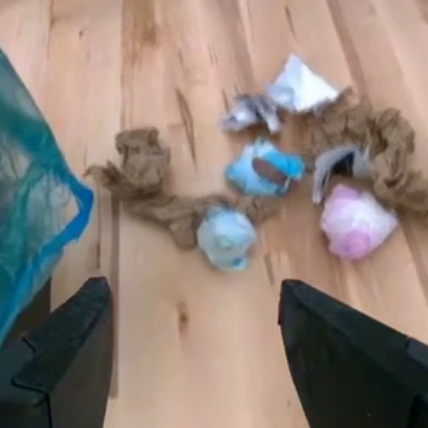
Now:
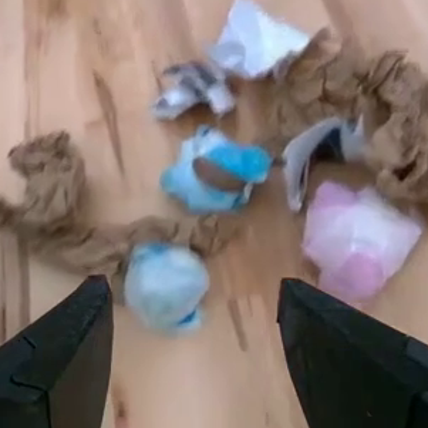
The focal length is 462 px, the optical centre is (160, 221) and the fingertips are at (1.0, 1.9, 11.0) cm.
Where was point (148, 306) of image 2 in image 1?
[215, 246]
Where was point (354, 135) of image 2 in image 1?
[362, 158]
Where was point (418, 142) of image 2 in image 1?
[402, 167]
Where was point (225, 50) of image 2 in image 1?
[279, 90]
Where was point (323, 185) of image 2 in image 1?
[338, 186]
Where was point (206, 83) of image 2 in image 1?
[265, 110]
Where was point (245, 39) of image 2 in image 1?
[294, 84]
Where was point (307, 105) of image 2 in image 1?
[332, 135]
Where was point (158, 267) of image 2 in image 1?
[225, 222]
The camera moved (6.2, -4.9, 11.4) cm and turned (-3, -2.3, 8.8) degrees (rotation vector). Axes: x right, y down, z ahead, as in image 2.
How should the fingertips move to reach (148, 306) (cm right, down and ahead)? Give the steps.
Same point in image 1: (215, 246)
Lens distortion: small
Corrected for the turn = (215, 246) rotated by (3, 2.3, -8.8) degrees = (235, 212)
Shift in y = 212 − 306 = -94 px
Pixels from centre = 212 − 221 = -9 px
Depth = (focal length × move down − pixels from centre × move ahead) ÷ shift = (462 × (-4.9) − (-9) × 11.4) ÷ (-94) = (-2263.8 − (-102.6)) ÷ (-94) = -2161.2 ÷ (-94) = 23.0 cm
Right of the camera = (x − centre x) × depth ÷ focal length = (148 − 160) × 23.0 ÷ 462 = -0.6 cm
Down from the camera = (y − centre y) × depth ÷ focal length = (306 − 221) × 23.0 ÷ 462 = 4.2 cm
Offset = (right, down, depth) − fingertips = (-0.6, 4.2, 23.0) − (1.0, 1.9, 11.0) = (-1.6, 2.3, 12.0) cm
Between the fingers? no
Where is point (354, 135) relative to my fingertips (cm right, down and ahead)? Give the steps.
Same point in image 1: (362, 158)
Lens distortion: small
Corrected for the turn = (362, 158) rotated by (3, 2.3, -8.8) degrees = (372, 99)
Shift in y = 99 − 135 = -36 px
Pixels from centre = 99 − 221 = -122 px
Depth = (focal length × move down − pixels from centre × move ahead) ÷ shift = (462 × (-4.9) − (-122) × 11.4) ÷ (-36) = (-2263.8 − (-1390.8)) ÷ (-36) = -873 ÷ (-36) = 24.2 cm
Right of the camera = (x − centre x) × depth ÷ focal length = (354 − 160) × 24.2 ÷ 462 = 10.2 cm
Down from the camera = (y − centre y) × depth ÷ focal length = (135 − 221) × 24.2 ÷ 462 = -4.5 cm
Offset = (right, down, depth) − fingertips = (10.2, -4.5, 24.2) − (1.0, 1.9, 11.0) = (9.2, -6.4, 13.2) cm
Between the fingers? no
